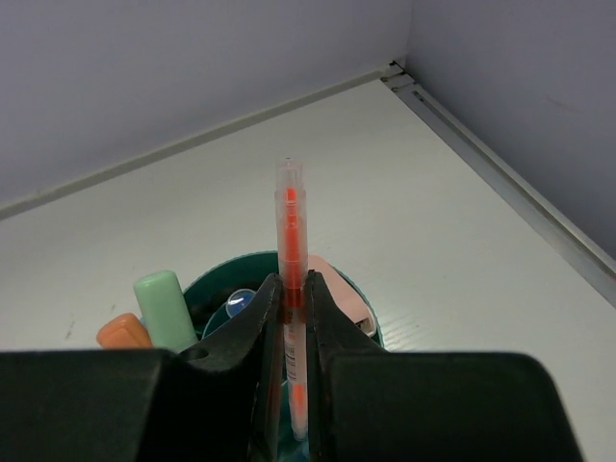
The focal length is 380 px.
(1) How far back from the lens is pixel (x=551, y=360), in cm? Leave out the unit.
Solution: 30.0
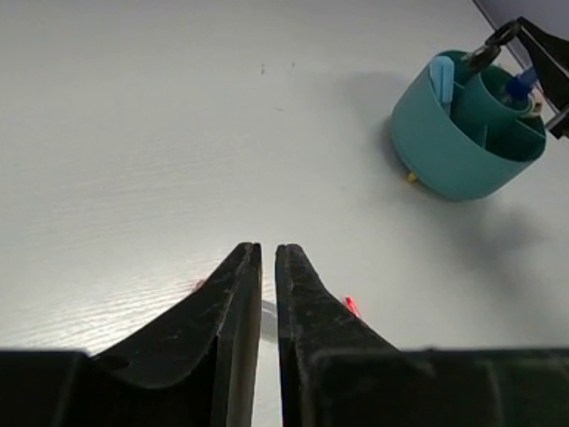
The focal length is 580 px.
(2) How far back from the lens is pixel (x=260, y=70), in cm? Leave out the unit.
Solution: 60.5
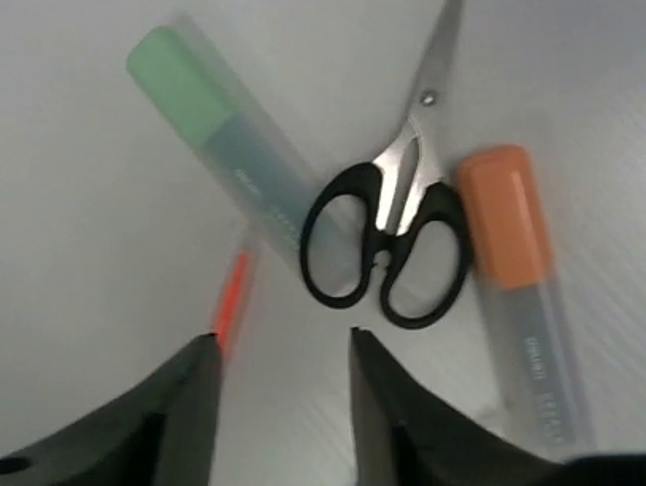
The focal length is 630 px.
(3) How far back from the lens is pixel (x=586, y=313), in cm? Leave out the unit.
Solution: 20.8
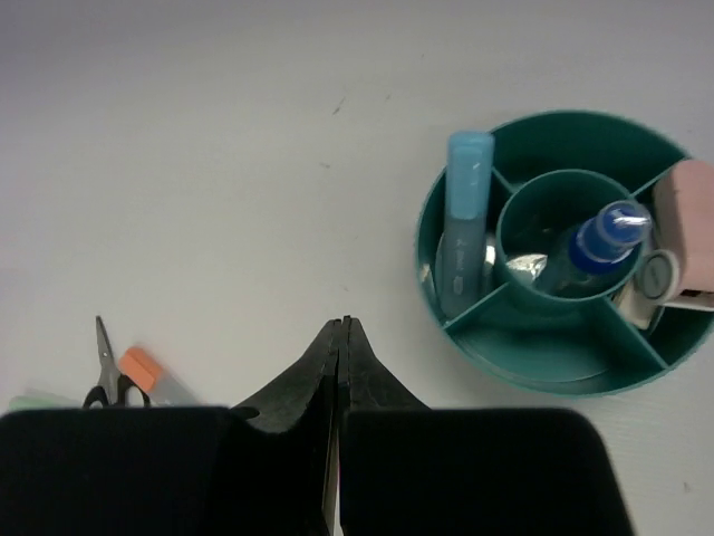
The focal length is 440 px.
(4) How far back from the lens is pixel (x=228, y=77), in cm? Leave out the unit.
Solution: 41.7
